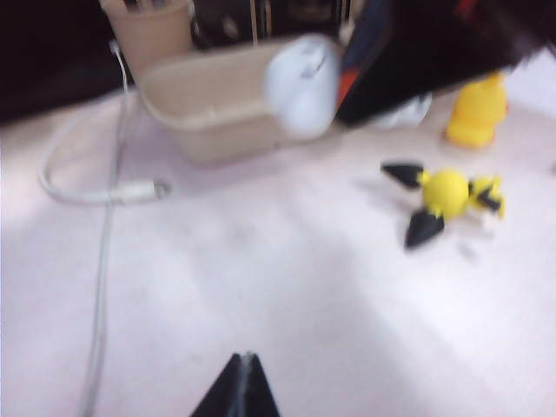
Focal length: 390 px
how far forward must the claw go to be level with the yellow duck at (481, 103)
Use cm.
24.2
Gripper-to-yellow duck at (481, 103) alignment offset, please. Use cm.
15.7 to the right, then 0.3 up
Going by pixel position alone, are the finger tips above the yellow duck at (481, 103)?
no
